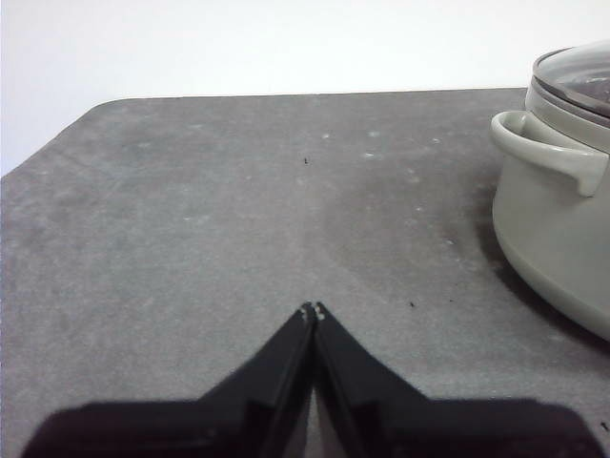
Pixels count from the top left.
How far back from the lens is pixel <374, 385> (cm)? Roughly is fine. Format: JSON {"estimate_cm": 8}
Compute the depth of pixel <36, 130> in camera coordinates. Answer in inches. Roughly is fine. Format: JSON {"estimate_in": 29}
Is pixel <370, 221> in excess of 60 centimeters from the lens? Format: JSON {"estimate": false}
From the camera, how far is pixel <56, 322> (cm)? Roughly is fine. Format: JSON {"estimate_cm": 30}
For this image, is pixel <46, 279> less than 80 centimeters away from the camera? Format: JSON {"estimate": true}
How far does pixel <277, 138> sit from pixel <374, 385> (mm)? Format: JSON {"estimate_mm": 516}
